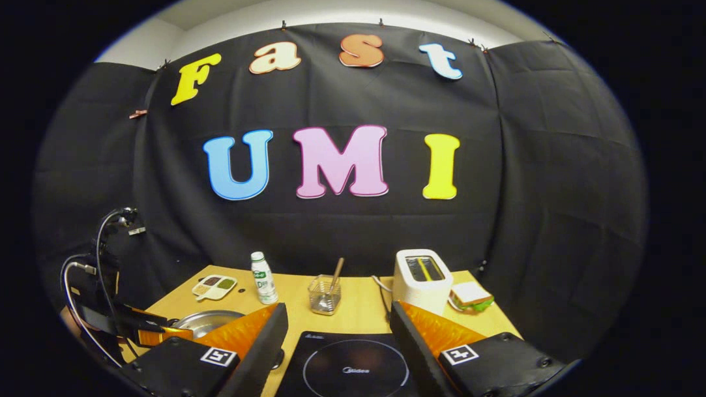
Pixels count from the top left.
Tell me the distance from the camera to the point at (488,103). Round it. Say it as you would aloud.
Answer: Eighty-two centimetres.
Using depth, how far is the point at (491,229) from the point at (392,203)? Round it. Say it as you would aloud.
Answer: Fifty-seven centimetres.
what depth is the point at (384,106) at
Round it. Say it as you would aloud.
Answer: Eighty-one centimetres.
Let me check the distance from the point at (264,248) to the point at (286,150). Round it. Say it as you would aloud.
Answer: Fifty centimetres.
